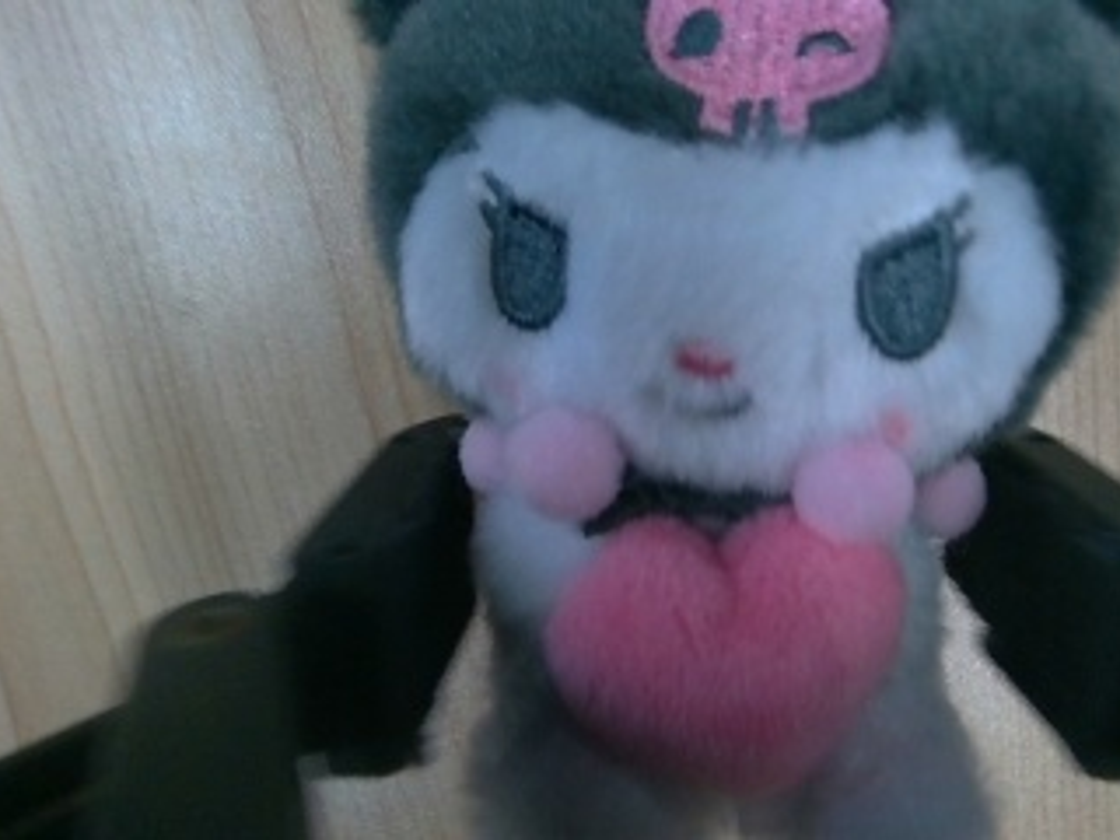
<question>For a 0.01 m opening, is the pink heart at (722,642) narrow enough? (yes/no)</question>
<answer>no</answer>
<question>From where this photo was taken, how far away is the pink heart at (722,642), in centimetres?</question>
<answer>It's about 5.4 cm away.</answer>
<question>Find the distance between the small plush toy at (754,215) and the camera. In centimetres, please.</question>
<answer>5.4 cm, roughly.</answer>
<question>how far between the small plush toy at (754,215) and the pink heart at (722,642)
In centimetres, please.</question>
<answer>I get 3.1 cm.</answer>
